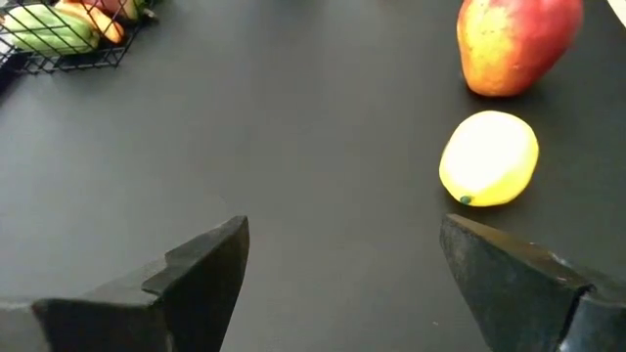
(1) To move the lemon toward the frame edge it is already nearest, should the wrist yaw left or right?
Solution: left
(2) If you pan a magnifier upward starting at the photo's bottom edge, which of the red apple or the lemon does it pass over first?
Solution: the lemon
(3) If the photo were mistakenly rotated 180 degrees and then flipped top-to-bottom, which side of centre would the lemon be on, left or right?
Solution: left
